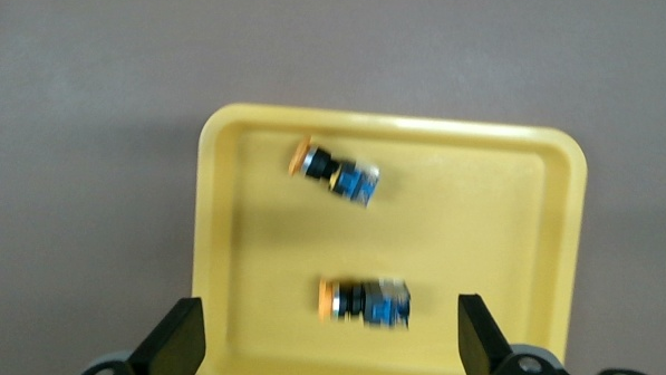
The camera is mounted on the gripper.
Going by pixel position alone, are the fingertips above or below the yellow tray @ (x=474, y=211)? below
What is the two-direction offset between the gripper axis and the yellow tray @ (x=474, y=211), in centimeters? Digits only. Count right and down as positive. [11.9, 2.8]
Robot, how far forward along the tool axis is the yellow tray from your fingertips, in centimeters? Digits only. 23.1
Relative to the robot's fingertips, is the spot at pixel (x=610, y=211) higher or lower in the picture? higher
